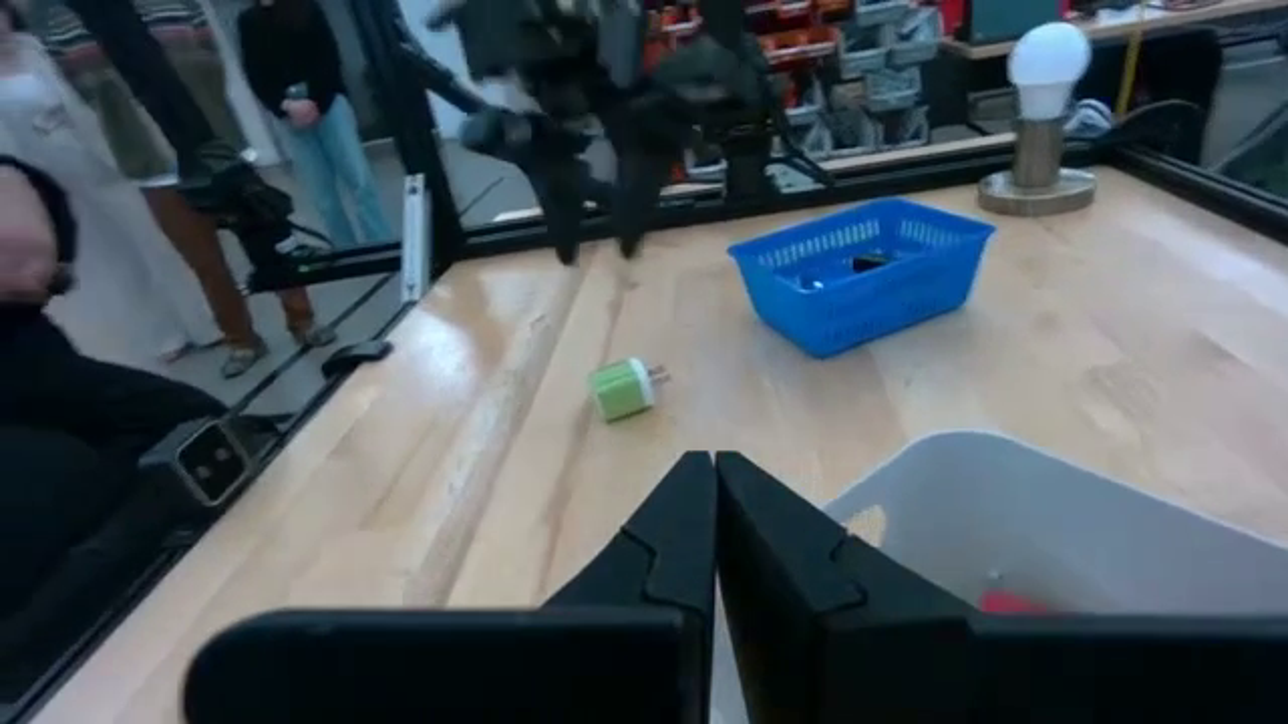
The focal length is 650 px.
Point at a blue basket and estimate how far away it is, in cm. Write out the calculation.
Position in the image: (870, 276)
Endpoints: (756, 310), (995, 230)
Apparent size = sqrt((995 - 756)**2 + (310 - 230)**2) = 252 px
True size ~ 16.7 cm
Depth = focal length * true size / apparent size = 650 * 16.7 / 252 = 43.1 cm
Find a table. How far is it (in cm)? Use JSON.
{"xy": [1208, 342], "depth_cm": 37.4}
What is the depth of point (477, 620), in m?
0.035
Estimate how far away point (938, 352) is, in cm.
42.0
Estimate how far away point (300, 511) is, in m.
0.397
